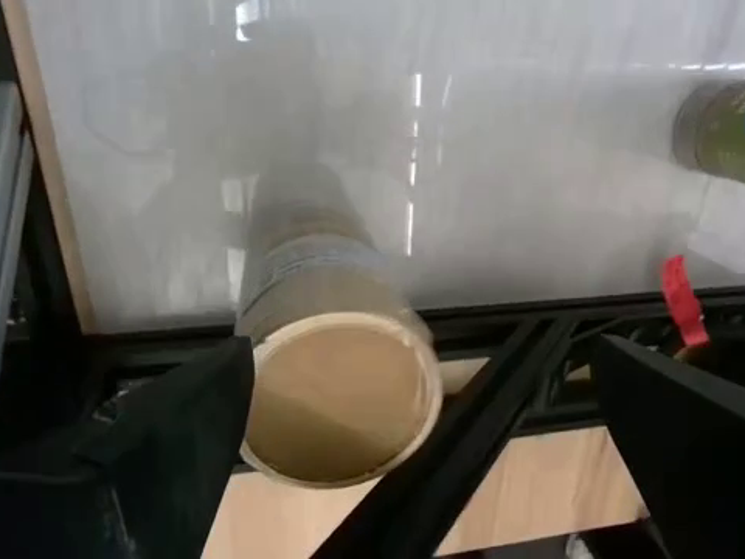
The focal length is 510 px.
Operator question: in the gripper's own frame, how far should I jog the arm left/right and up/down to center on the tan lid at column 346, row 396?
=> left 0.9 inches, then down 1.1 inches
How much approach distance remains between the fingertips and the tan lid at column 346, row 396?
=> 1.1 inches
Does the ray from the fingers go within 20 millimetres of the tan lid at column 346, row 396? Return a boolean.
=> false
